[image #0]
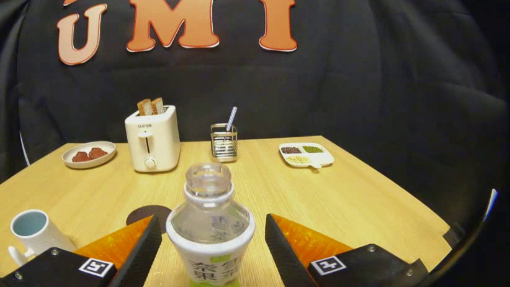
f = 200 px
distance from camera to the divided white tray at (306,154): 61 centimetres
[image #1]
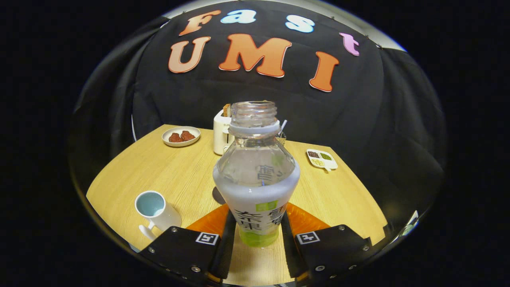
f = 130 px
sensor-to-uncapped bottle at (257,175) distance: 8 centimetres
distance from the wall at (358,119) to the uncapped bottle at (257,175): 94 centimetres
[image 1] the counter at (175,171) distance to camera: 39 centimetres
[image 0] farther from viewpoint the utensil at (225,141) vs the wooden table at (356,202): the utensil
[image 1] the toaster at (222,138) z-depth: 47 centimetres
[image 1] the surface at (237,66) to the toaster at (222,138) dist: 46 centimetres
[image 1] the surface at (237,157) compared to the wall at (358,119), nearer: the surface at (237,157)
